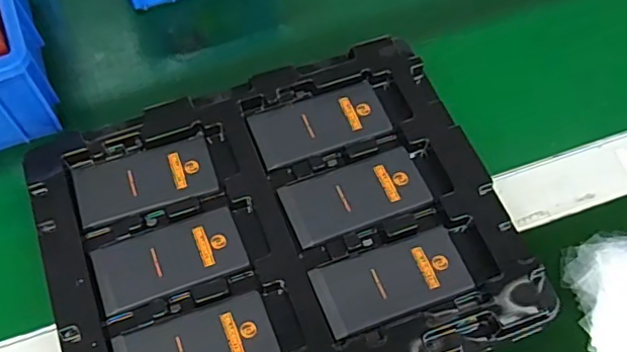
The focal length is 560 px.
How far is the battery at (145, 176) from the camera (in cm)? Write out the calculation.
Edge pixels: (76, 200), (213, 165)
Physical span ~ 9.2 cm
Span in pixels = sqrt((213 - 76)**2 + (200 - 165)**2) = 141 px
Depth = focal length * physical span / span in pixels = 560 * 9.2 / 141 = 36.5 cm
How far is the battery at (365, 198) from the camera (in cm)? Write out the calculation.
Edge pixels: (288, 220), (419, 172)
Physical span ~ 8.8 cm
Span in pixels = sqrt((419 - 288)**2 + (220 - 172)**2) = 140 px
Depth = focal length * physical span / span in pixels = 560 * 8.8 / 140 = 35.2 cm
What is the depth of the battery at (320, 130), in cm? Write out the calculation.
Edge pixels: (256, 144), (383, 106)
Physical span ~ 8.9 cm
Span in pixels = sqrt((383 - 256)**2 + (144 - 106)**2) = 133 px
Depth = focal length * physical span / span in pixels = 560 * 8.9 / 133 = 37.5 cm
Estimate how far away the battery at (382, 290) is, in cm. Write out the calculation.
Edge pixels: (321, 307), (460, 255)
Physical span ~ 8.8 cm
Span in pixels = sqrt((460 - 321)**2 + (307 - 255)**2) = 148 px
Depth = focal length * physical span / span in pixels = 560 * 8.8 / 148 = 33.3 cm
